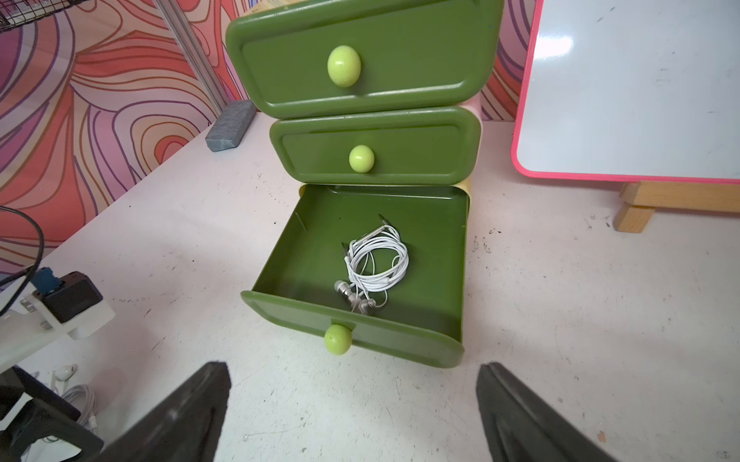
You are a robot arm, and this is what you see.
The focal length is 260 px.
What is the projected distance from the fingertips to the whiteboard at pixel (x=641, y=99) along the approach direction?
18.7 centimeters.
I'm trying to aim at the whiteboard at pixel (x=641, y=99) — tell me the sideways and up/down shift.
24.4 centimeters to the right, 8.2 centimeters up.
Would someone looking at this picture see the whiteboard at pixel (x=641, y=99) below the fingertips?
No.
